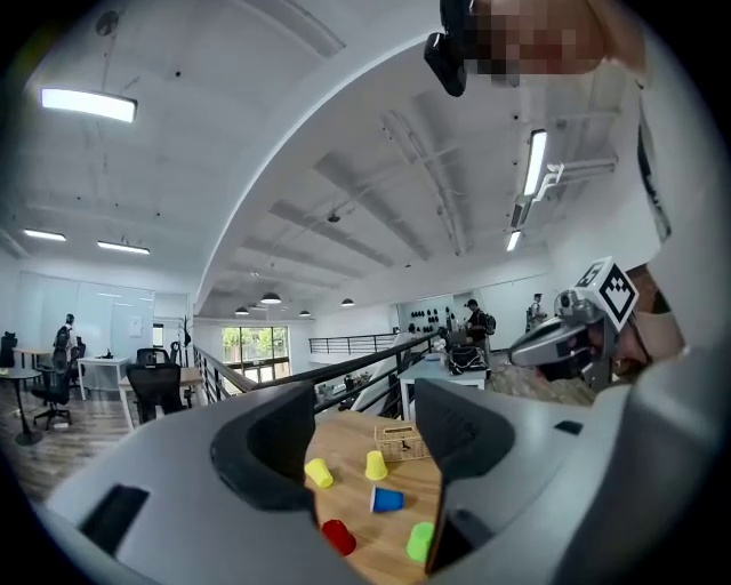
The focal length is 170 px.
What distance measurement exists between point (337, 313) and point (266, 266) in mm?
3591

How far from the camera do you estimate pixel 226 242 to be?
4.758 feet

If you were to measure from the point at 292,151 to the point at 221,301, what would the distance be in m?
6.846

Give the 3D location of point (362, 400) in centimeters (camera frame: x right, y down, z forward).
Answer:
(-0.5, 214.8, 325.9)

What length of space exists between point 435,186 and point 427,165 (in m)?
0.456

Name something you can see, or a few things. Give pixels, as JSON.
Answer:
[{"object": "red cup", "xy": [339, 536]}, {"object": "blue cup", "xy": [386, 499]}]

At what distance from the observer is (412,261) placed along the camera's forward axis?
634.3 centimetres

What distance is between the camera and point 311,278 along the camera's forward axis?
6.614 m

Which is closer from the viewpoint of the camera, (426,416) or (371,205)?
(426,416)

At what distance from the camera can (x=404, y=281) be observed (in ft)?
21.047

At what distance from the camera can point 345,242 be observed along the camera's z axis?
182.00 inches

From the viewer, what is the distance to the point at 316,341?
748.6 centimetres

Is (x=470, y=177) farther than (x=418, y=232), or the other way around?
(x=418, y=232)

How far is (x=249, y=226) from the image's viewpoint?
1.290 m

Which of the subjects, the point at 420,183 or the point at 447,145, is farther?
the point at 420,183

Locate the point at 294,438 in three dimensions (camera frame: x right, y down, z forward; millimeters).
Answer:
(-30, 62, 60)

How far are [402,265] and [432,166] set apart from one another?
450.1cm

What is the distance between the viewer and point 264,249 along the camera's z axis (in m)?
4.187
